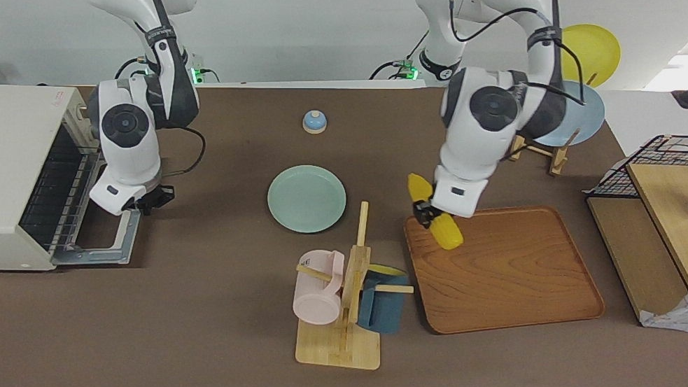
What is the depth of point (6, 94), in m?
0.923
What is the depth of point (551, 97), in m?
0.651
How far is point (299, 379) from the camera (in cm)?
79.5
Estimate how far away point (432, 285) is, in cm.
89.9
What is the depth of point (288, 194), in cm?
103.0
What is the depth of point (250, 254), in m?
0.943
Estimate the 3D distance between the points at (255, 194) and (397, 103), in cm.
49.0
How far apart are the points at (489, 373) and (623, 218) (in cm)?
51.0
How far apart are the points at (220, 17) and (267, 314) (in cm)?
130.6
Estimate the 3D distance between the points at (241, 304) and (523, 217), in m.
0.670
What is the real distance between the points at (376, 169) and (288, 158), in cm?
22.6
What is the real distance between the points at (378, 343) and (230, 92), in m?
0.774
